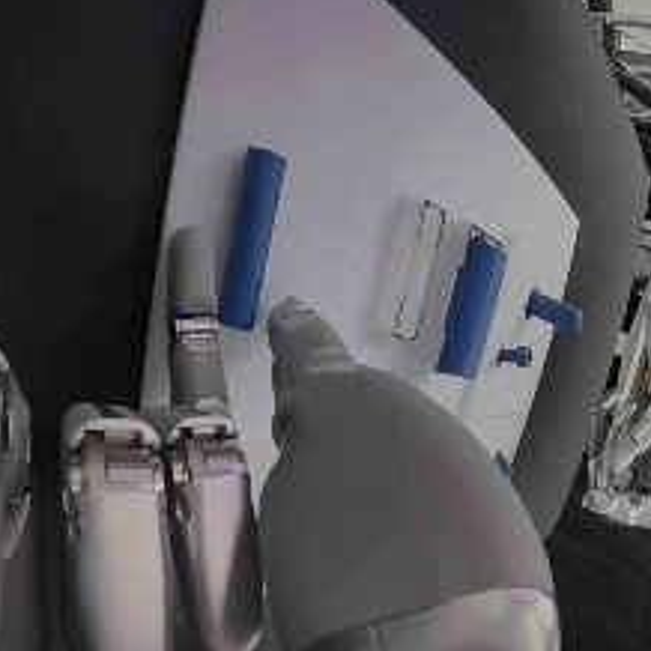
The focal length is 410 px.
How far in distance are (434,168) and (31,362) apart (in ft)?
0.663

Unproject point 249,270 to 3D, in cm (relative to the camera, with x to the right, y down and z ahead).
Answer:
(-2.6, -1.6, 13.9)

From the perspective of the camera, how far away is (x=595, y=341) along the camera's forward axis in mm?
535

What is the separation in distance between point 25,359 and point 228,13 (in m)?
0.121

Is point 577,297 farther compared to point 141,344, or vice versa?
point 577,297

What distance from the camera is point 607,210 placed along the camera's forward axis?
1.481 feet

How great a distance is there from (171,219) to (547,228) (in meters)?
0.315

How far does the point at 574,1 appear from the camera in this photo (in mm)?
297

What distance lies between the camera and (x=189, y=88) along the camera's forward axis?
0.124 meters

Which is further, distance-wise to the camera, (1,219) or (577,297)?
(577,297)

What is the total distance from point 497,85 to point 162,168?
8.57 inches

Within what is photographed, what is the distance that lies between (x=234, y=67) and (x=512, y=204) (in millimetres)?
216

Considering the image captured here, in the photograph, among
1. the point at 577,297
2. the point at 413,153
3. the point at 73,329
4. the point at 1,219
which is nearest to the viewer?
the point at 1,219

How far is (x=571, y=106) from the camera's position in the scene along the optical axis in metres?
0.323

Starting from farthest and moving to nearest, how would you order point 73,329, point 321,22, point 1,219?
point 321,22, point 73,329, point 1,219

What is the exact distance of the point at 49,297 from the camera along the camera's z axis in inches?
4.42

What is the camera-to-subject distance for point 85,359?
0.409 feet

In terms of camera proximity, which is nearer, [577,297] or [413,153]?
[413,153]

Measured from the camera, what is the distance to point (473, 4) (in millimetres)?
209

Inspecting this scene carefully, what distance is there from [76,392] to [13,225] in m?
0.052

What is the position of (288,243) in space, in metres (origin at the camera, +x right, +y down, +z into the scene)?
(-0.015, -0.027, 0.163)

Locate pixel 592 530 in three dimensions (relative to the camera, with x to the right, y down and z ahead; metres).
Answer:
(1.118, 0.633, 1.382)

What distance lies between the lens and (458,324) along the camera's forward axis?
21.8 centimetres
